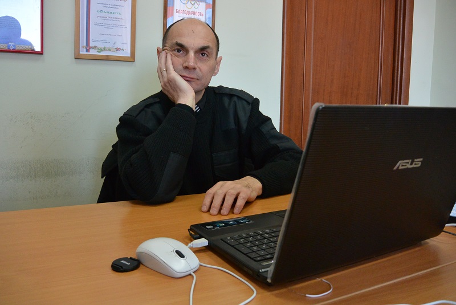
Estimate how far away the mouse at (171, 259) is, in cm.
58.2
